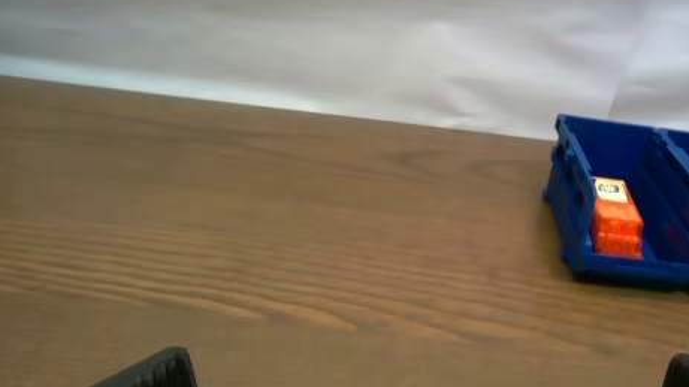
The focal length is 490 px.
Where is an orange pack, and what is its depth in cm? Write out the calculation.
Position in the image: (616, 218)
Edges: (594, 217), (640, 217)
Size in pixels = 640 - 594 = 46 px
Actual size ≈ 3.8 cm
Depth = focal length × actual size / size in pixels = 490 × 3.8 / 46 = 40.5 cm
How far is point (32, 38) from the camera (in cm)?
59.7
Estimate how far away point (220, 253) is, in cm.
37.2
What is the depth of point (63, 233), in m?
0.371
